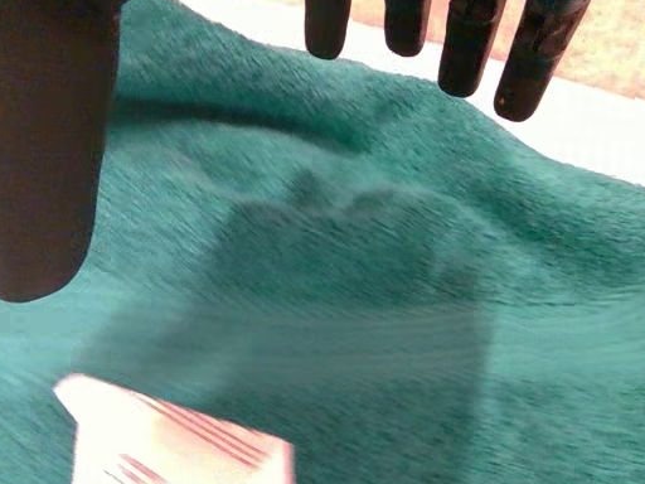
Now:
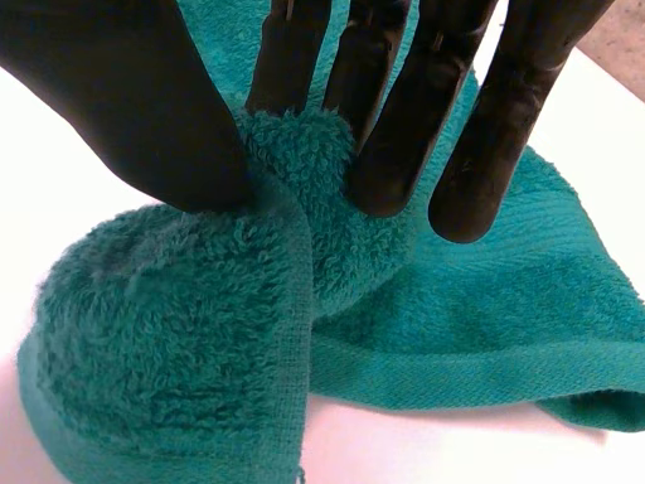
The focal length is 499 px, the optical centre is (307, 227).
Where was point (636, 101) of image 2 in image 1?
[608, 94]
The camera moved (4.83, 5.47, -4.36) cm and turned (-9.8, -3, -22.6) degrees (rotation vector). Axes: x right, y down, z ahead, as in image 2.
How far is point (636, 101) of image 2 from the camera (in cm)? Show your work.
Same point in image 1: (608, 94)
Lens distortion: small
Corrected for the turn = (608, 94) rotated by (9.8, 3, 22.6) degrees = (706, 138)
Parallax in x = 706 - 636 = 70 px
Pixels from centre = 706 - 307 = 399 px
Depth = (focal length * move right - pixels from centre * move ahead) / parallax = (499 * 4.83 - 399 * (-4.36)) / 70 = (2410.17 - (-1739.64)) / 70 = 4149.81 / 70 = 59.3 cm
